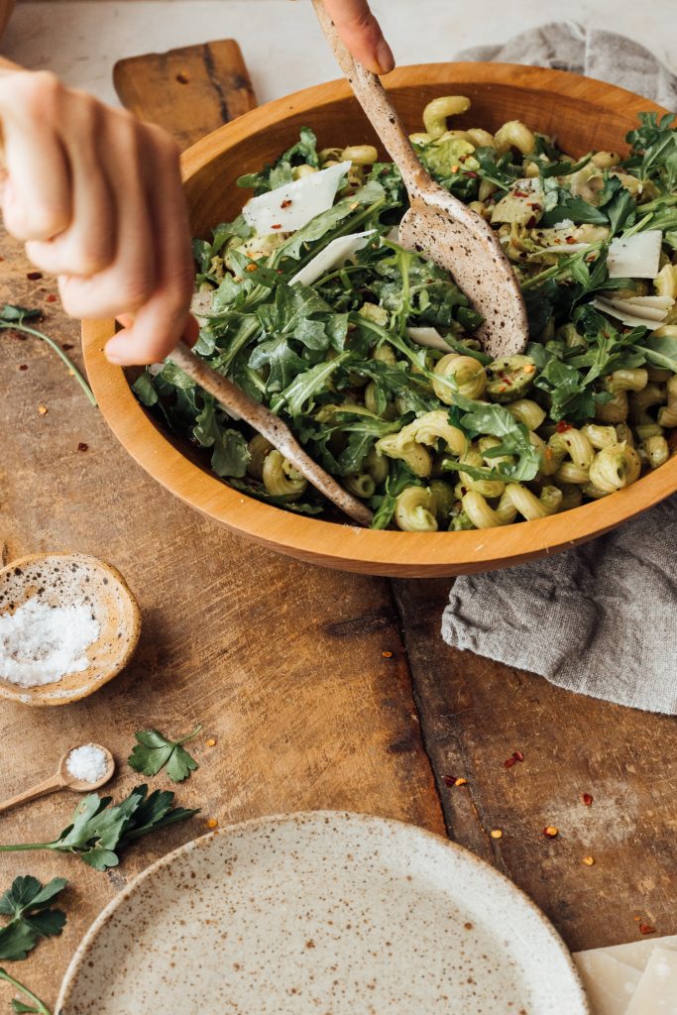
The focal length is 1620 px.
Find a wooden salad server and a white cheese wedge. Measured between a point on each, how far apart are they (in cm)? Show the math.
Wooden salad server: pixel (268, 429), depth: about 100.3 cm
White cheese wedge: pixel (294, 202), depth: about 110.8 cm
Offset in the image plane: about 16.2 cm
Depth offset = 110.8 - 100.3 = 10.5 cm
Straight-line distance = sqrt(offset in the image plane^2 + depth offset^2) = sqrt(16.2^2 + 10.5^2) = 19.3 cm
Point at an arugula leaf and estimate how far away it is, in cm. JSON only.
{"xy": [502, 430], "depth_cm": 100.0}
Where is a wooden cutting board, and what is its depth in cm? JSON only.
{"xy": [186, 88], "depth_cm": 136.0}
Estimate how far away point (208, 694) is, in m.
1.056
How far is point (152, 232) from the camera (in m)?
0.743
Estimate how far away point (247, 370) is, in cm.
106.6
